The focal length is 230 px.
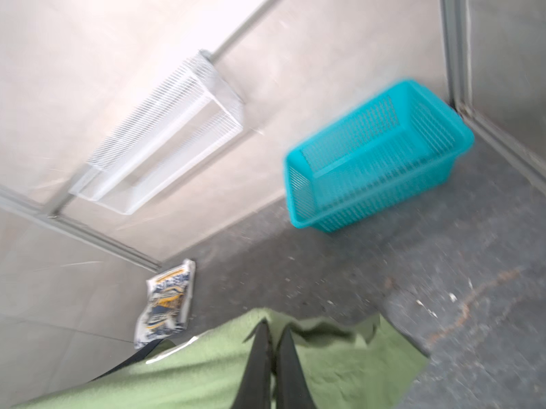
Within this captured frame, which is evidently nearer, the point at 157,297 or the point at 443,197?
the point at 443,197

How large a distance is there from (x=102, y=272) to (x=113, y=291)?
2.93 inches

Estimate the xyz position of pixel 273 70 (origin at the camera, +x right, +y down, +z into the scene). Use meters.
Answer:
(0.002, -0.270, 0.493)

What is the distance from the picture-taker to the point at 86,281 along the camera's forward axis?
2.630 feet

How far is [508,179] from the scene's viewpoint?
1.305ft

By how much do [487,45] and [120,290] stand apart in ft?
3.982

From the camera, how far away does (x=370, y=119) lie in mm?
570

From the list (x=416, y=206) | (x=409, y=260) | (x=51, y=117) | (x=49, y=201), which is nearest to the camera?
(x=409, y=260)

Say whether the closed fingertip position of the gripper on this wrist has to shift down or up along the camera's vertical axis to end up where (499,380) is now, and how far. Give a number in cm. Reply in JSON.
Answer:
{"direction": "down", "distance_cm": 16.3}

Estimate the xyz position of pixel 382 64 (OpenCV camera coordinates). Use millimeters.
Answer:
(236, -283, 489)

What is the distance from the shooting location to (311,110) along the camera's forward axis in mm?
556

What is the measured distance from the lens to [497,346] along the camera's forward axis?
0.306 metres

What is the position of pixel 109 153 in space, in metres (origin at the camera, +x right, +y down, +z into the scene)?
(-0.400, -0.116, 0.569)

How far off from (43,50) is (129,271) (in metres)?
0.728

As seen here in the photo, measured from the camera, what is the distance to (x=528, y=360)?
285 mm

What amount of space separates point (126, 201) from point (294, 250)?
480 millimetres

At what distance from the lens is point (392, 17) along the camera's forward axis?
1.429 feet

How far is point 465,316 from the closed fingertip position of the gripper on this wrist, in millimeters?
395

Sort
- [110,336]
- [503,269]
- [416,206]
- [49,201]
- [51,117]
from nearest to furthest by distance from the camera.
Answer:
[503,269] < [416,206] < [51,117] < [49,201] < [110,336]

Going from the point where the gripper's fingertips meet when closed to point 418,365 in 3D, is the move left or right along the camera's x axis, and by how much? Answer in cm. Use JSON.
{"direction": "right", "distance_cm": 21.5}

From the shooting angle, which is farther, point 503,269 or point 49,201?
point 49,201

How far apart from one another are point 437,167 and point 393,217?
0.409ft

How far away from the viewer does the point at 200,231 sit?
875mm

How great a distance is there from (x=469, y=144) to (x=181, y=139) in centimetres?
59.3

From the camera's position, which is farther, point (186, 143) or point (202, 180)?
point (202, 180)

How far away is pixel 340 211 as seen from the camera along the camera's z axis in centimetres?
47.6

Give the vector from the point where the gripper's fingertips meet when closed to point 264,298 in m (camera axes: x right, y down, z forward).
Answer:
(-0.021, 0.168, 0.475)
